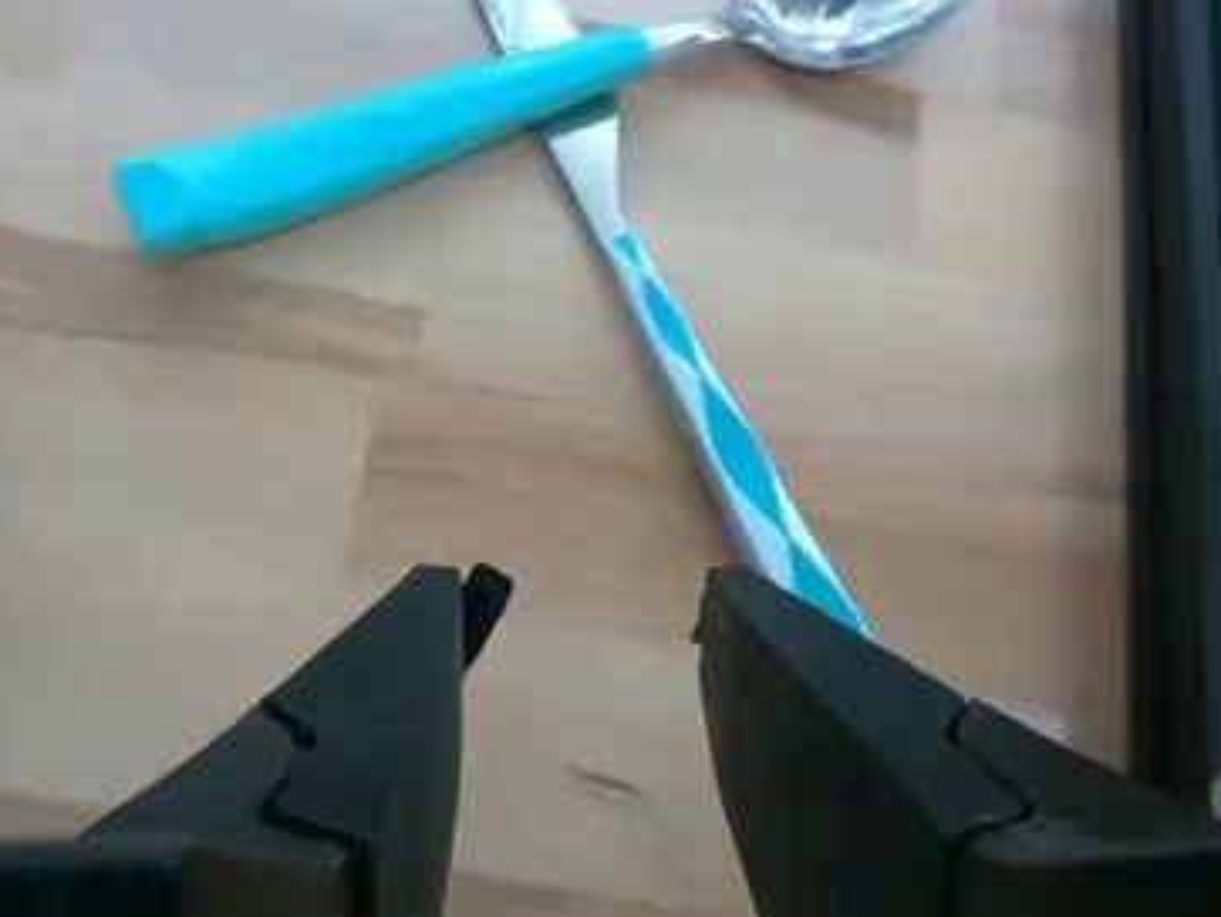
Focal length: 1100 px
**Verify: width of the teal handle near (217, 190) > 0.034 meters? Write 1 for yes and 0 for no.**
0

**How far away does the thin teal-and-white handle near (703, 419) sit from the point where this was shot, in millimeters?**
I'd estimate 210 millimeters.

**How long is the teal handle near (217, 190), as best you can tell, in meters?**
around 0.11 meters

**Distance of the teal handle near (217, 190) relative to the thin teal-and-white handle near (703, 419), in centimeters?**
~10 centimeters

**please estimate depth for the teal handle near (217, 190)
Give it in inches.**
8 inches.

